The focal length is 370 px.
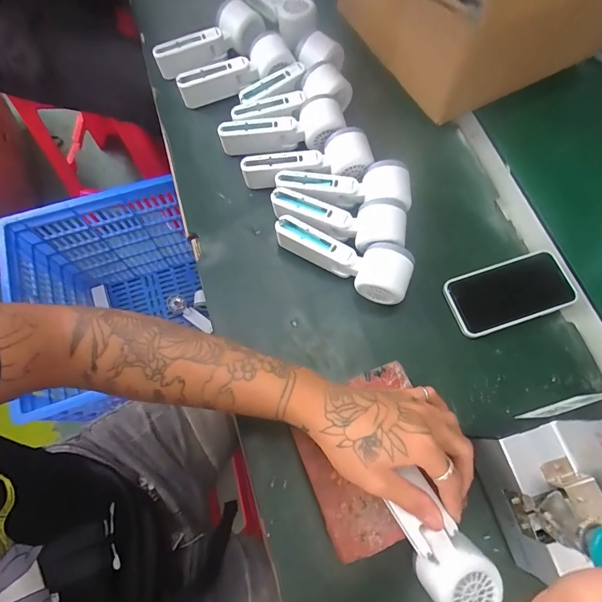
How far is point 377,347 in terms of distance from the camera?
0.458 meters

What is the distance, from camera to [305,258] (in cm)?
45.7

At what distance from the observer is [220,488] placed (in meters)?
0.711

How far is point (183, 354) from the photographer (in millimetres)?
319

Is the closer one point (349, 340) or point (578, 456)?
point (578, 456)

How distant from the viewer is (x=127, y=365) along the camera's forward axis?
313 mm

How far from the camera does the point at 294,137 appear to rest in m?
0.493

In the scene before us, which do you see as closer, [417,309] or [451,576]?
[451,576]

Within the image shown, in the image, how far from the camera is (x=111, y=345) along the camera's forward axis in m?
0.310

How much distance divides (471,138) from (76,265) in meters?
1.040

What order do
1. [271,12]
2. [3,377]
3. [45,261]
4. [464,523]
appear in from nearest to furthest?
[3,377] → [464,523] → [271,12] → [45,261]

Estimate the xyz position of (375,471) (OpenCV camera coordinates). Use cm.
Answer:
(5.9, 13.5, 29.2)

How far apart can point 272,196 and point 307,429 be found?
0.279 metres

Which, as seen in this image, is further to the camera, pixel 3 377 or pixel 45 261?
pixel 45 261

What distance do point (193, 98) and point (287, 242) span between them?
0.274 metres

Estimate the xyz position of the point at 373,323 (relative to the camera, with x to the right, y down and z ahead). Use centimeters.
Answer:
(9.1, 2.8, 45.9)

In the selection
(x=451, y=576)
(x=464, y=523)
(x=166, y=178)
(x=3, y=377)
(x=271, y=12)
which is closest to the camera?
(x=3, y=377)

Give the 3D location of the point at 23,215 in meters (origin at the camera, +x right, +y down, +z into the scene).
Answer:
(-0.639, -0.197, 0.846)

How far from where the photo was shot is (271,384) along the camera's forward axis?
309 mm

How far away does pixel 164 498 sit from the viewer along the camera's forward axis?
48.8 centimetres

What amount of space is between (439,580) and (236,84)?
2.048 ft

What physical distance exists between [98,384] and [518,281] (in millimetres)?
467

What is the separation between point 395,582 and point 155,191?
0.898 metres
